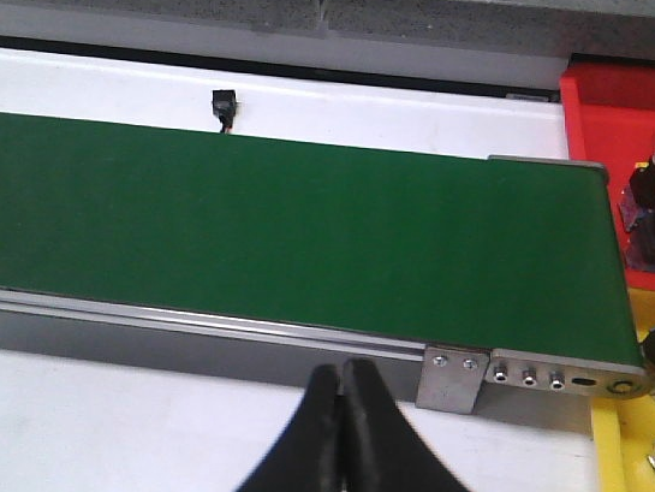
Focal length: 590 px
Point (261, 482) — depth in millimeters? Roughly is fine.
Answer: 74
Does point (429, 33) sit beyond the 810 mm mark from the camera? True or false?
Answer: False
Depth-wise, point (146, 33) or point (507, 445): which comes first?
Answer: point (507, 445)
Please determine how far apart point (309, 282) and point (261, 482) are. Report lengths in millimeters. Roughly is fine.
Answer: 262
